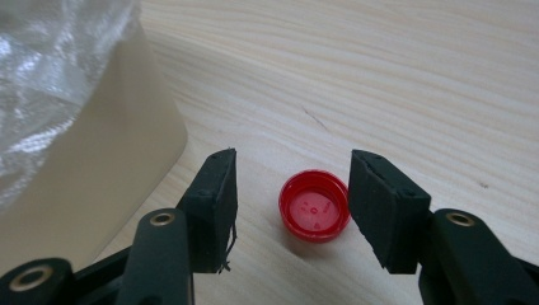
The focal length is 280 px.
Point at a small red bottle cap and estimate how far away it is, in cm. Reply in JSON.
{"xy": [313, 200], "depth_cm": 13.5}
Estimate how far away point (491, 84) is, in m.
0.170
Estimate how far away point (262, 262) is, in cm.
12.3
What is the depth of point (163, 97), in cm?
13.1
